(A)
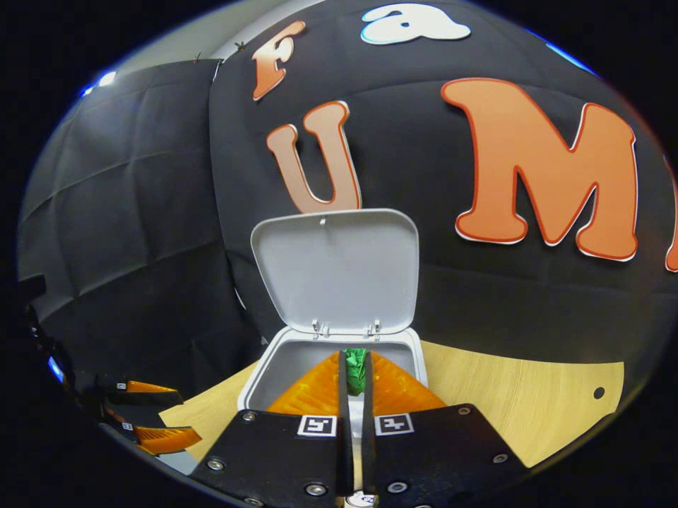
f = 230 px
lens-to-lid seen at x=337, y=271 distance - 244 mm
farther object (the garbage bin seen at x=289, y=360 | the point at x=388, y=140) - the point at x=388, y=140
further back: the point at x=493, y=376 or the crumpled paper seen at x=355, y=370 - the point at x=493, y=376
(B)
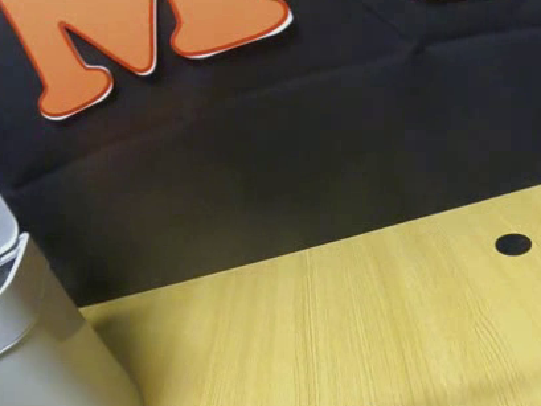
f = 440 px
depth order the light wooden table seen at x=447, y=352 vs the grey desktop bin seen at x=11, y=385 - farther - the light wooden table
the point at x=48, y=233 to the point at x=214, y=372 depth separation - 153 mm
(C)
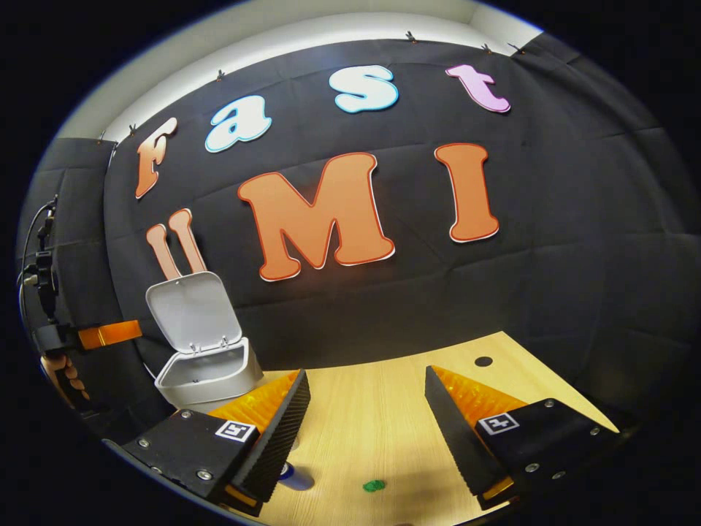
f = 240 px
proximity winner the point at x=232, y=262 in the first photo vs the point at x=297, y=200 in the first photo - the point at x=297, y=200 in the first photo
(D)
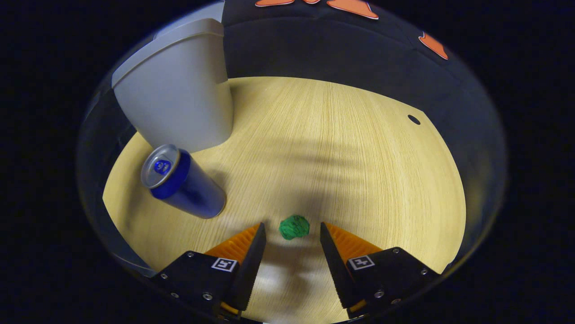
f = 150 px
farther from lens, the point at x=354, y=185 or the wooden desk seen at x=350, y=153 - the wooden desk seen at x=350, y=153
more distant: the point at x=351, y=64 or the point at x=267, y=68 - the point at x=267, y=68
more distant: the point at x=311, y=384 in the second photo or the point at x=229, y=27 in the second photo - the point at x=229, y=27 in the second photo
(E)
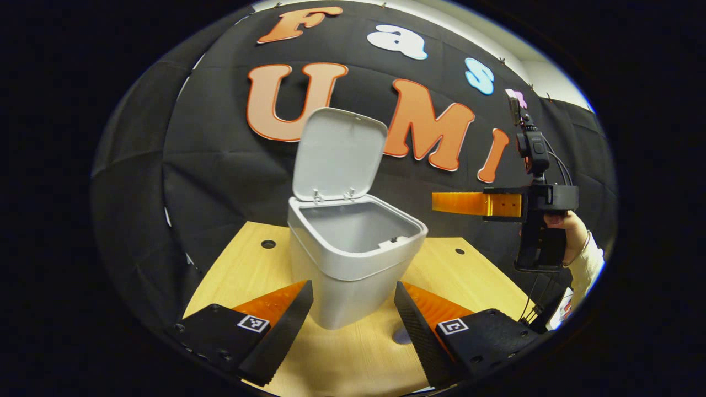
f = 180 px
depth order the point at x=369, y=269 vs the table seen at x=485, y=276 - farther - the table seen at x=485, y=276
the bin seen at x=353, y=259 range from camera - 213 mm
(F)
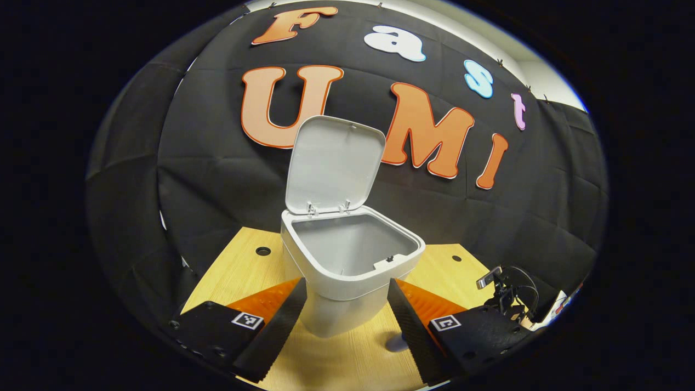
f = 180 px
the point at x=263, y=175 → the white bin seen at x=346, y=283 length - 547 mm
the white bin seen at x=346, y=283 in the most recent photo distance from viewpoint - 188 mm
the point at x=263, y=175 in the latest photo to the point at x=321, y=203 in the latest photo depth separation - 211 mm
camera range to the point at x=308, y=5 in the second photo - 470 mm
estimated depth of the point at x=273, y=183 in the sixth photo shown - 615 mm
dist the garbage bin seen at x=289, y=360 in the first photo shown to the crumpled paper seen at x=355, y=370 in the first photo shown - 204 mm
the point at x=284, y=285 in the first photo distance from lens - 260 mm
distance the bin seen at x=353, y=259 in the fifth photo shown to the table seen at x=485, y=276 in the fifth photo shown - 758 mm
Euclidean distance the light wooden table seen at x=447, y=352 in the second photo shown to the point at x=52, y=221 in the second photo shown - 599 mm
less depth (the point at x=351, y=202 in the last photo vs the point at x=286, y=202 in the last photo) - the point at x=286, y=202 in the last photo
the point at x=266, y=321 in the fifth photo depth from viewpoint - 69 mm
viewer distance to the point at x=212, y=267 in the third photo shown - 609 mm
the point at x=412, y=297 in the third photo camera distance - 617 mm
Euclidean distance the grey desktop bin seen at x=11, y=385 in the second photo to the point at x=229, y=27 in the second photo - 498 mm
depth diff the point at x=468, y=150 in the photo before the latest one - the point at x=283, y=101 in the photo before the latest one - 163 mm
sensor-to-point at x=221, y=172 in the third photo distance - 562 mm
